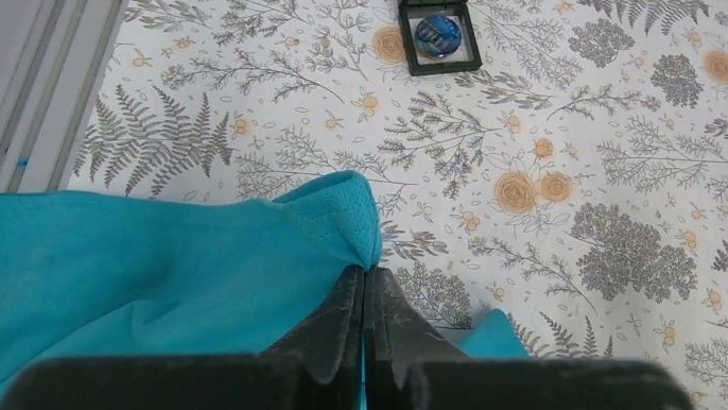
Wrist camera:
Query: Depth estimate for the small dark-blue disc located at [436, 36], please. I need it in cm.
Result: approximately 42.7 cm
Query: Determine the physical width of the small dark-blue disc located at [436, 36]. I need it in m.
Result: approximately 0.044 m
